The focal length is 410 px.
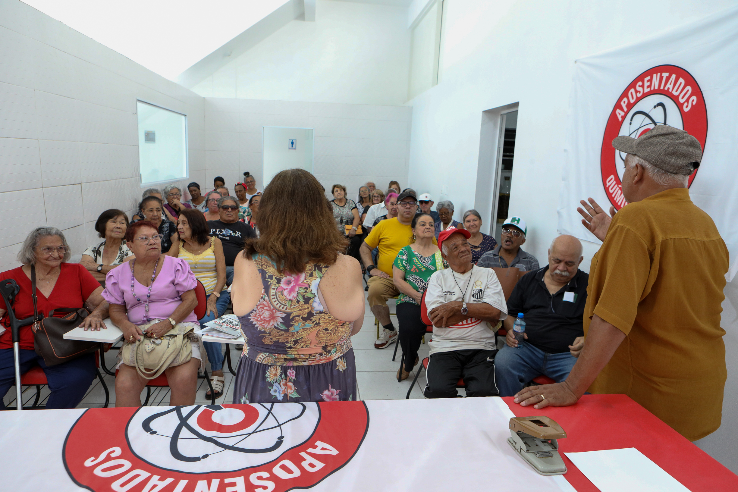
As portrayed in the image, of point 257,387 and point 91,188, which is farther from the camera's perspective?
point 91,188

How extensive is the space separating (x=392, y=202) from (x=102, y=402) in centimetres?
390

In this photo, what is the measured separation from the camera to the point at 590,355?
1292 mm

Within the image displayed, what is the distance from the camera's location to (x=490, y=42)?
202 inches

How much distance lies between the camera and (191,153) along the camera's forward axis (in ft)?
27.8

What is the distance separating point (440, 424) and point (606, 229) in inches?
46.8

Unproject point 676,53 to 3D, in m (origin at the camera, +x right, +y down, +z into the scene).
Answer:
(1.70, -1.06, 2.29)

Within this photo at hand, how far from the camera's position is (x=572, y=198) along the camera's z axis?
10.5 ft

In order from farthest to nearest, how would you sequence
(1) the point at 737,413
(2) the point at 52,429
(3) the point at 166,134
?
(3) the point at 166,134 > (1) the point at 737,413 > (2) the point at 52,429

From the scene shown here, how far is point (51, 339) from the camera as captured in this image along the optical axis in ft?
7.84

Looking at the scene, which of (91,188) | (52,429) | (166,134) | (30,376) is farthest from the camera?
(166,134)

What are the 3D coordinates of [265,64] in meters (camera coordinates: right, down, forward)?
(-2.58, -4.50, 10.29)

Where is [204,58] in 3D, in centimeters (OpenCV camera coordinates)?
(-336, -384, 848)

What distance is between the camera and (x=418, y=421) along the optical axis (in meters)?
1.22

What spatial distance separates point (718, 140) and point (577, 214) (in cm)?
114

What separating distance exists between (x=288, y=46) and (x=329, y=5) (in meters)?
1.41

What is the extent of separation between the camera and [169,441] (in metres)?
1.10

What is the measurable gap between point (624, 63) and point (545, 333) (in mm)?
1818

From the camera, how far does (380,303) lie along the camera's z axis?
401 cm

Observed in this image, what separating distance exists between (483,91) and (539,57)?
1.40 meters

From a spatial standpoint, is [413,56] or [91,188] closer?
[91,188]

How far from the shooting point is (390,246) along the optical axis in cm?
432

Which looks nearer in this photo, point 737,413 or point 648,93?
point 737,413
